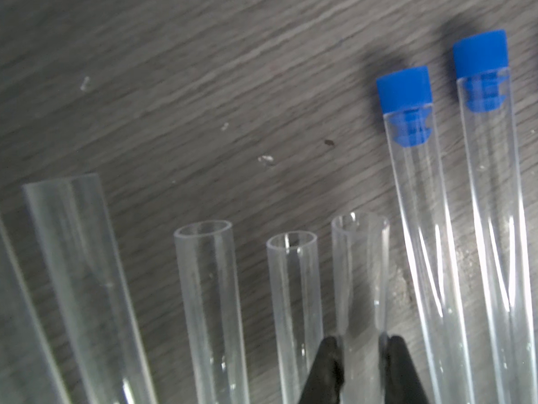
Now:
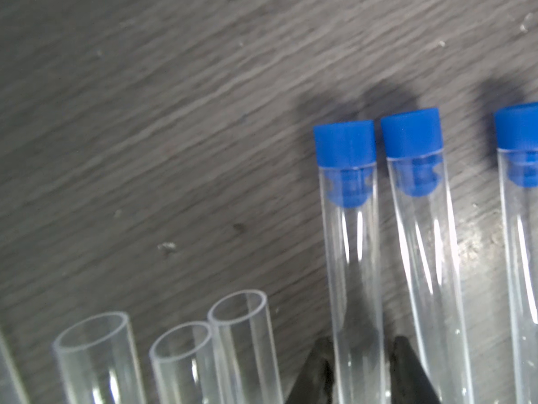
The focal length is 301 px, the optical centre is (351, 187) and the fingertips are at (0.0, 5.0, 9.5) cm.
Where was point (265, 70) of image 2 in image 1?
[360, 0]
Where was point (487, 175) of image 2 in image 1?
out of view
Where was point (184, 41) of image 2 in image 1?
out of view
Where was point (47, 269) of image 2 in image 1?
[159, 177]
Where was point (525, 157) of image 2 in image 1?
out of view
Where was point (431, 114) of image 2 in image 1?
[498, 35]
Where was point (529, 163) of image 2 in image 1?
out of view
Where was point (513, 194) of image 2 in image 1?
out of view
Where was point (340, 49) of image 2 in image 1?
out of view
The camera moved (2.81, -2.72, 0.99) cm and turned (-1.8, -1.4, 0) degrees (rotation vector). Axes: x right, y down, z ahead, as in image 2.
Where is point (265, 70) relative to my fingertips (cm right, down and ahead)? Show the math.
Same point in image 1: (360, 0)
Lens distortion: small
Without the rotation = (360, 0) rotated by (1.8, 1.4, 0) degrees = (368, -14)
Shift in x = 368 - 265 = 103 px
Pixels from centre = 368 - 351 = 17 px
Depth = (focal length * move right - pixels from centre * move ahead) / shift = (301 * 2.81 - 17 * 0.99) / 103 = (845.81 - 16.83) / 103 = 828.98 / 103 = 8.0 cm
Right of the camera ~ -2.3 cm
Down from the camera ~ -2.9 cm
Offset = (right, down, depth) - fingertips = (-2.3, -2.9, 8.0) - (0.0, 5.0, 9.5) = (-2.3, -7.9, -1.5) cm
Would closing now pinch that exact spot? no
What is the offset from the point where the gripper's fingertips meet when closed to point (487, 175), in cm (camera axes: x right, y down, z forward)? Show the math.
Same point in image 1: out of view, so can't triangulate
Depth by eye ~ 9.2 cm
Right of the camera = (x - centre x) * depth / focal length = (487 - 351) * 9.2 / 301 = 4.2 cm
Down from the camera = (y - centre y) * depth / focal length = (175 - 187) * 9.2 / 301 = -0.4 cm
Offset = (right, down, depth) - fingertips = (4.2, -0.4, 9.2) - (0.0, 5.0, 9.5) = (4.2, -5.4, -0.3) cm
Would closing now pinch that exact spot? no
